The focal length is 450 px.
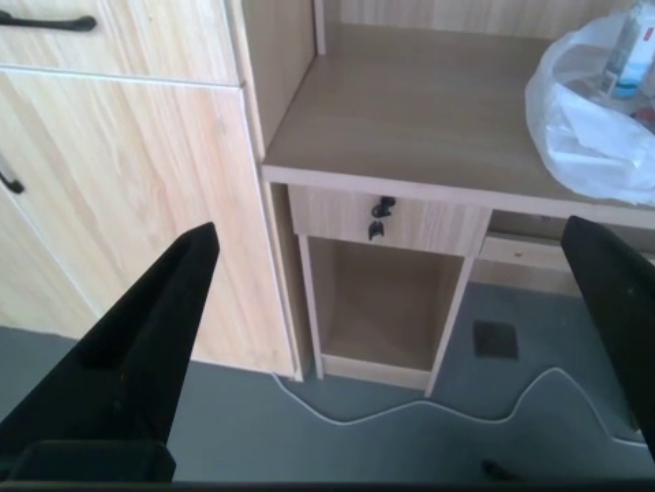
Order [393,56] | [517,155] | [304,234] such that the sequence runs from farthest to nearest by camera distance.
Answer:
[393,56] > [304,234] > [517,155]

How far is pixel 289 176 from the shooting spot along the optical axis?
1.912ft

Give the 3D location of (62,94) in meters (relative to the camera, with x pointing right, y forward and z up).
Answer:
(-0.324, 0.560, 0.184)

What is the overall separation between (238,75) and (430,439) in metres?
0.826

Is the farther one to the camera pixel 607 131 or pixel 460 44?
pixel 460 44

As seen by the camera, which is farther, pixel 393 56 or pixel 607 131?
pixel 393 56

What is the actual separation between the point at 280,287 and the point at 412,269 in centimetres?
45.0

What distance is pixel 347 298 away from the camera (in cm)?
106.6

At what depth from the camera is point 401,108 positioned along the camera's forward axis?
659mm

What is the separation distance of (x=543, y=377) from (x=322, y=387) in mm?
520

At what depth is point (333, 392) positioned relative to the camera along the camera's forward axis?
40.51 inches

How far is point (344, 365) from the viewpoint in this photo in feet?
3.297

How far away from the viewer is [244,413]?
1009 millimetres

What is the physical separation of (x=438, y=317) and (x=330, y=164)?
463mm

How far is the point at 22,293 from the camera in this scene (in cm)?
95.6

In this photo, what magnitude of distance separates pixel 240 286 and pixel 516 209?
46.4 centimetres

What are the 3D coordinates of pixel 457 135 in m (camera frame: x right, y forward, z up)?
(0.179, 0.613, 0.151)

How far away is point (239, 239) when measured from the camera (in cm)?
69.3

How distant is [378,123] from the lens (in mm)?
636

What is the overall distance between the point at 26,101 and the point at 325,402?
0.789m

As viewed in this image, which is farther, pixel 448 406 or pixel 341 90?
pixel 448 406

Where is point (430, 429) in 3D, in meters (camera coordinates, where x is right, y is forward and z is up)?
(0.226, 0.968, -0.406)

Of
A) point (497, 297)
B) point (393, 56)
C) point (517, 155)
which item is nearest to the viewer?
point (517, 155)
